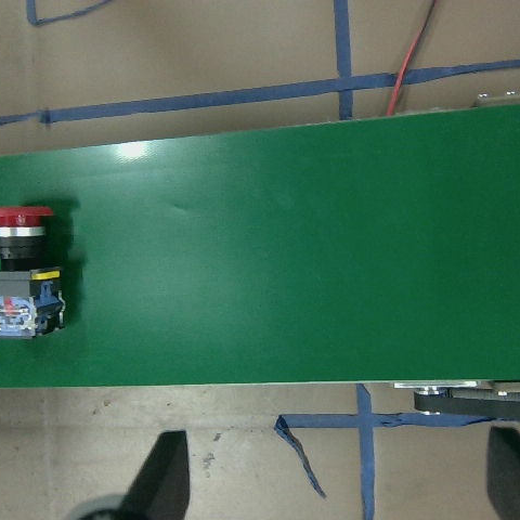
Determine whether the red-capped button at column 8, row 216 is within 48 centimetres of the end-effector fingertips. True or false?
True
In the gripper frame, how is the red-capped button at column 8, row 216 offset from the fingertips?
Left 18.8 centimetres, up 7.0 centimetres, forward 14.9 centimetres
